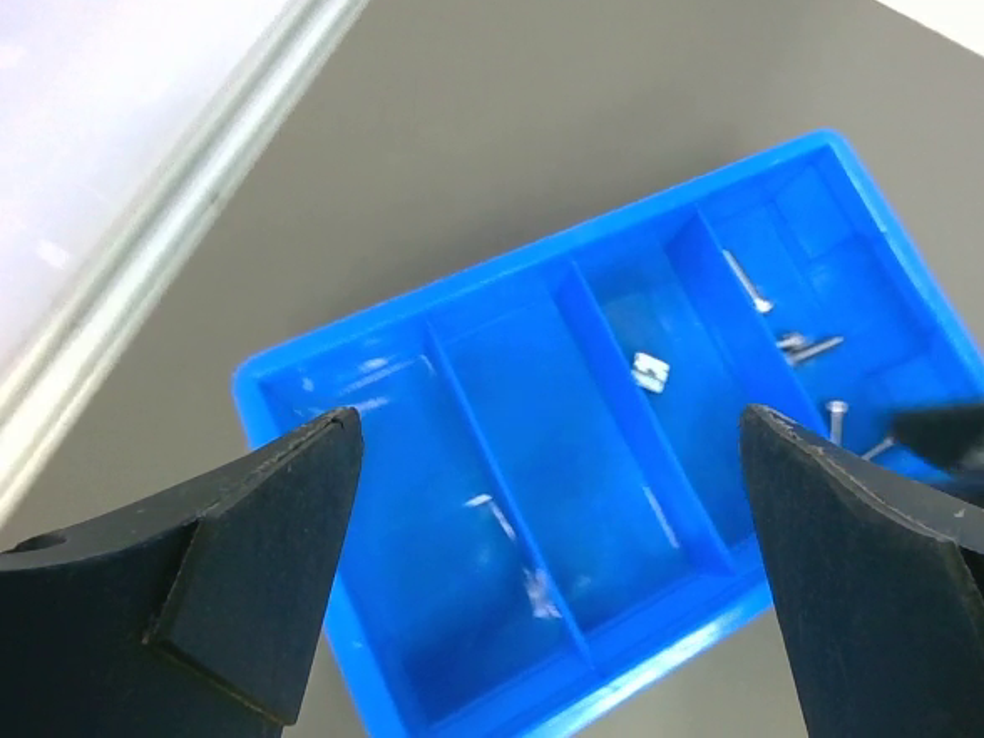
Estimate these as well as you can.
The sideways direction that takes the gripper away from the small square nut near x=648, y=370 is left.
from the camera's view, the silver screw near x=839, y=407 is, relative to the small square nut near x=648, y=370, on the right.
